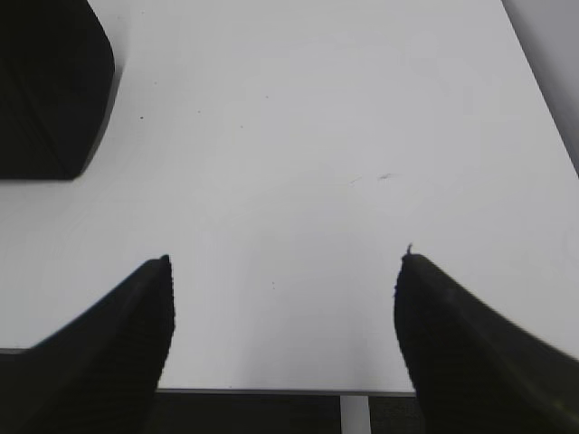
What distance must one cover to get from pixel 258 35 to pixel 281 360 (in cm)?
35.7

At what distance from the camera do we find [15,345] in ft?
1.030

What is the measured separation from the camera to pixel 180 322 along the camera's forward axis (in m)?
0.325

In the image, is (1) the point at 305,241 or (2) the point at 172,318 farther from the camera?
(1) the point at 305,241

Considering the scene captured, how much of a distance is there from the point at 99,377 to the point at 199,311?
26.2cm

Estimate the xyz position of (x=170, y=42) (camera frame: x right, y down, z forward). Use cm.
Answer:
(-13.4, -17.6, 49.6)

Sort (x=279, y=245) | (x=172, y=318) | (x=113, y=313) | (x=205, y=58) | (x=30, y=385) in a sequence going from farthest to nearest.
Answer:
1. (x=205, y=58)
2. (x=279, y=245)
3. (x=172, y=318)
4. (x=113, y=313)
5. (x=30, y=385)

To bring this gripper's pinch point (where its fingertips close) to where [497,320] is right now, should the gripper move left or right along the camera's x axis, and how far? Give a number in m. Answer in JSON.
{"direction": "right", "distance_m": 0.041}

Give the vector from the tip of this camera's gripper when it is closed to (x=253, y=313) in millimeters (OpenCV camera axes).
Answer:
(-27, 58, 209)

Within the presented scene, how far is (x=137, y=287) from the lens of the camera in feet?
0.323

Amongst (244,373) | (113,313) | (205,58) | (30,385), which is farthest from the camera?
(205,58)

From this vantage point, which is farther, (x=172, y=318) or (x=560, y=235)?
(x=560, y=235)

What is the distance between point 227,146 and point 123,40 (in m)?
0.195

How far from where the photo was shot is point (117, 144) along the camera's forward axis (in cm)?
41.5

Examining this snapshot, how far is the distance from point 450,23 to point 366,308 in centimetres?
37.0

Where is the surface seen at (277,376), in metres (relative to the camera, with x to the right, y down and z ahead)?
(-0.010, 0.121, 0.306)

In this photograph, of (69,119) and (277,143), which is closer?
(69,119)

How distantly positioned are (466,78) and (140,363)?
46.8 centimetres

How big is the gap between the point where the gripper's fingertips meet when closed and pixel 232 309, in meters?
0.221

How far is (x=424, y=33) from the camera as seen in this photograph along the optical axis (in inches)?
20.24

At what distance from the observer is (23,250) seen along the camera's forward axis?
35.3cm

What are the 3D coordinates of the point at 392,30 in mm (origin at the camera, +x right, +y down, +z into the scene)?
(116, -197, 516)

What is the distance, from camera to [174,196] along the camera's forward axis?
384 millimetres

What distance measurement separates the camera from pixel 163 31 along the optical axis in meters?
0.505

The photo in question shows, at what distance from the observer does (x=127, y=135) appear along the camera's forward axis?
0.421 metres

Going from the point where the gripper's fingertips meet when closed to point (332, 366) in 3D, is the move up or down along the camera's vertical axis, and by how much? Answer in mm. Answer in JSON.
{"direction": "down", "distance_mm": 90}

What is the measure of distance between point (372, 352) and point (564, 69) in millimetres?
386
